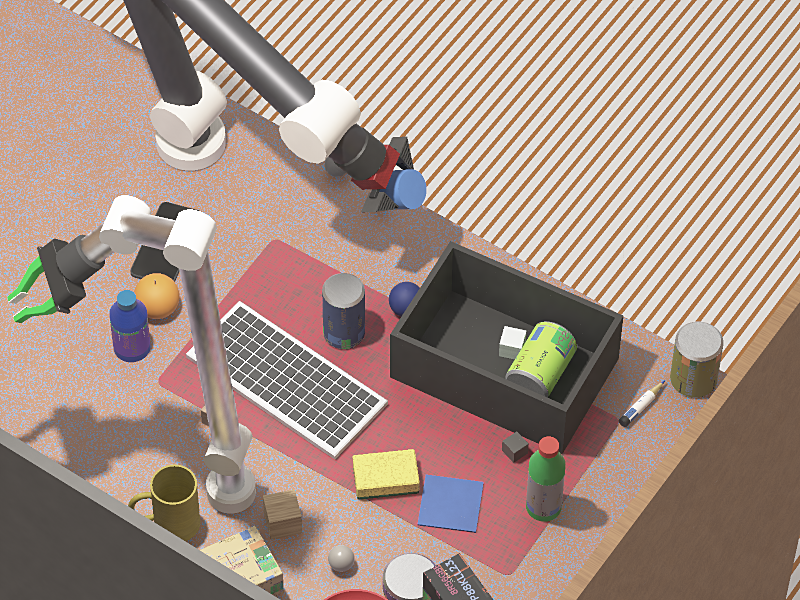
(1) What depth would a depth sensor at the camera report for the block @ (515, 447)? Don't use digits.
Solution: four hundred eighty centimetres
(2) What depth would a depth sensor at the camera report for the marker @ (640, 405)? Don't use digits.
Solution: four hundred eighty-six centimetres
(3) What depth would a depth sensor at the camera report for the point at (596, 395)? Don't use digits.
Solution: four hundred eighty-eight centimetres
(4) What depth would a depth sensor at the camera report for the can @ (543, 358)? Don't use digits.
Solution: four hundred eighty-three centimetres
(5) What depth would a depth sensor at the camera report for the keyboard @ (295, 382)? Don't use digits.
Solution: four hundred eighty-eight centimetres
